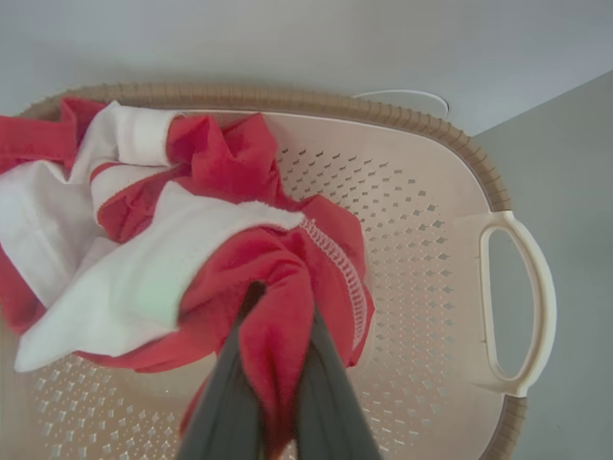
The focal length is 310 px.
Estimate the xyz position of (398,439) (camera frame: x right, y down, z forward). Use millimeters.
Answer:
(62, 141, 205)

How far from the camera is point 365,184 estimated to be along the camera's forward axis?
0.242 meters

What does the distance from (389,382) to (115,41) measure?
275 mm

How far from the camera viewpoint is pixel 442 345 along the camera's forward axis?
21.3 centimetres

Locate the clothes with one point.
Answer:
[138, 256]

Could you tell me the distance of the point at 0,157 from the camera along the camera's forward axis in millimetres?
113

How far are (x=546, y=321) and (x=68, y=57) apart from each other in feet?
0.901

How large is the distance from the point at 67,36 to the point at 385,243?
233 millimetres

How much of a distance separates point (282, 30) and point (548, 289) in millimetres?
184

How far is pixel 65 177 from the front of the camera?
0.403ft

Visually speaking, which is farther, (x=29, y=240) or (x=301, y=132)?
(x=301, y=132)

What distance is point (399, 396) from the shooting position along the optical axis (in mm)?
223

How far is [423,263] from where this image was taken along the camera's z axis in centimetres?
22.9

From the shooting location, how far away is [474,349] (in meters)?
0.196

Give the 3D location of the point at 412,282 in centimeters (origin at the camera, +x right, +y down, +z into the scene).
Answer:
(7.8, 3.9, 23.4)

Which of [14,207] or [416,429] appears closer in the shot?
[14,207]

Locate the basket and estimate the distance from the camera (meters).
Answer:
(316, 101), 0.202 meters

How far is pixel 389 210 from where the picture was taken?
0.793ft

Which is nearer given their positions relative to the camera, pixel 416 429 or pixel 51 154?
pixel 51 154
